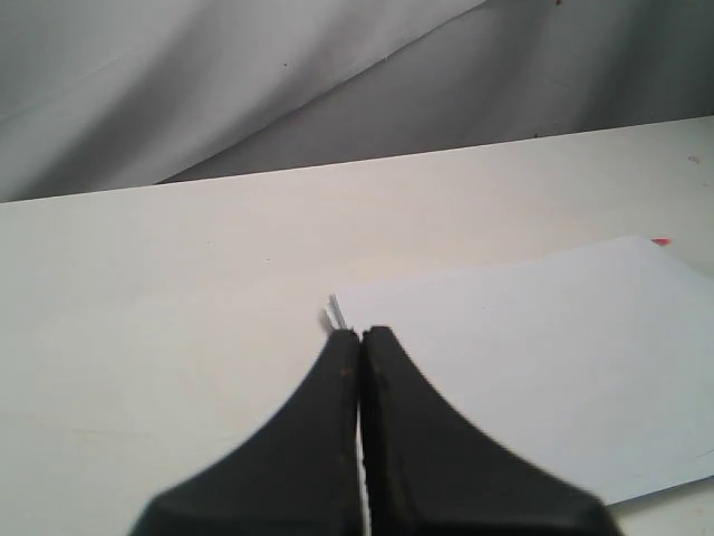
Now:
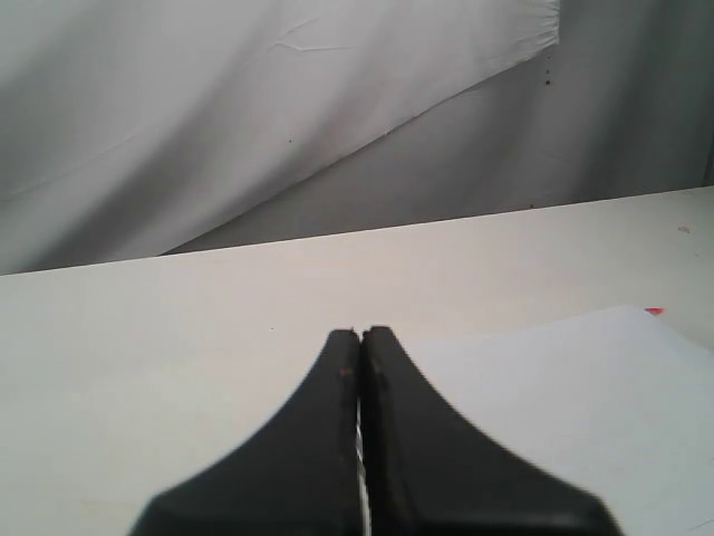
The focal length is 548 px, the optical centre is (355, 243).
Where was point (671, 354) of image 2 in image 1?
[675, 285]
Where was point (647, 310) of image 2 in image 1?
[653, 241]
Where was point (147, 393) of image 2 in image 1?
[146, 322]
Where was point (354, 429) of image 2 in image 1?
on the gripper
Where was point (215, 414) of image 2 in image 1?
[215, 344]
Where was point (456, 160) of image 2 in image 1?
[460, 86]
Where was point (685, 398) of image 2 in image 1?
[688, 328]
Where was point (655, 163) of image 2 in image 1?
[665, 90]
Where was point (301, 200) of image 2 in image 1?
[299, 128]
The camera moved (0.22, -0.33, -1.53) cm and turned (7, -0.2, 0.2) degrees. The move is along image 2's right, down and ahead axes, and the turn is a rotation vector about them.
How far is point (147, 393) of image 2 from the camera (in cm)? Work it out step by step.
Same point in image 1: (146, 322)
Lens distortion: small
Corrected for the turn = (146, 322) rotated by (-7, 0.2, -0.2) degrees = (143, 393)
Parallax in x = 143 - 147 = -4 px, too small to triangulate
Depth by eye ≈ 45.2 cm
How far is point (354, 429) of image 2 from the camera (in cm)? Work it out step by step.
Same point in image 1: it moves with the camera, so can't triangulate
Depth by eye ≈ 7.8 cm
